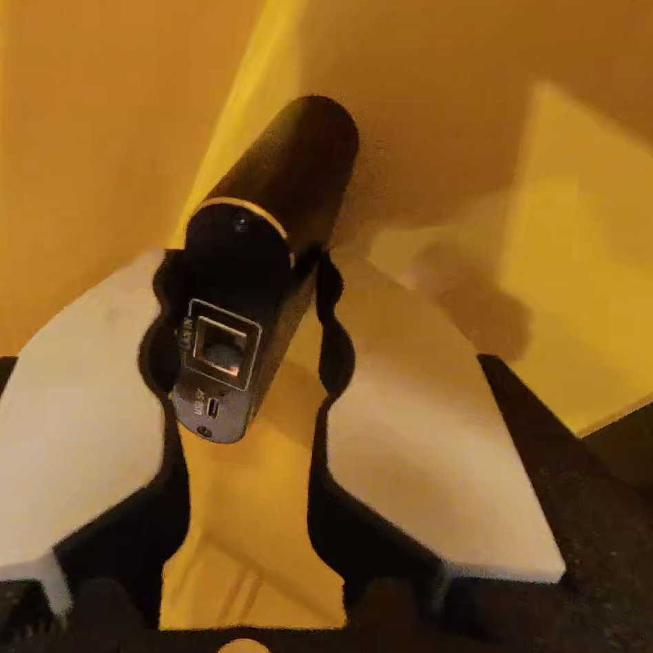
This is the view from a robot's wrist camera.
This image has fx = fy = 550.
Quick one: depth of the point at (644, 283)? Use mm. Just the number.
134
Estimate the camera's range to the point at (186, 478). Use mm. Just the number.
79
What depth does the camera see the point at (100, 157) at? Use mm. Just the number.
98
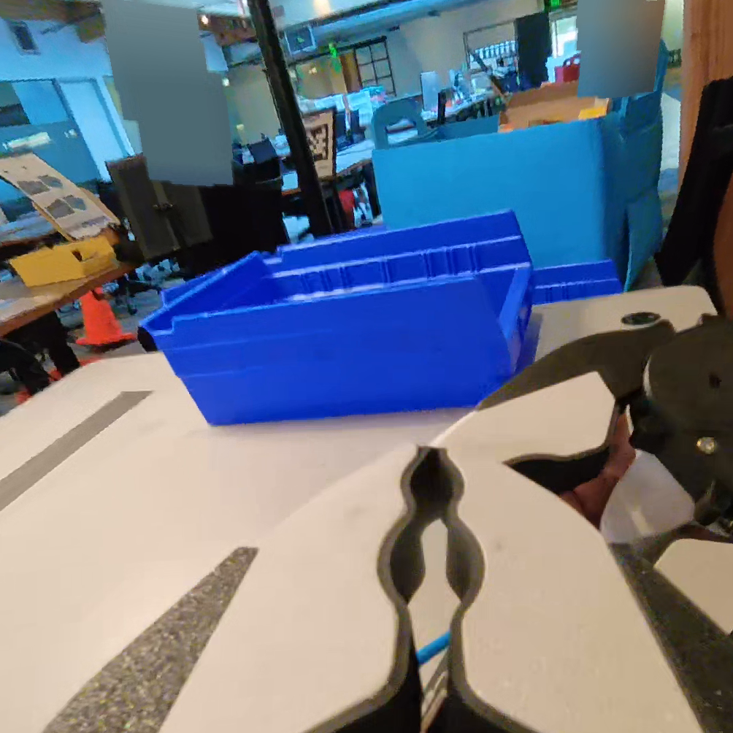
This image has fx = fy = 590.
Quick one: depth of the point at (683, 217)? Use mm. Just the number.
1069
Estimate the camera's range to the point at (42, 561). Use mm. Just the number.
406
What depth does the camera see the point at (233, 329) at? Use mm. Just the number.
485
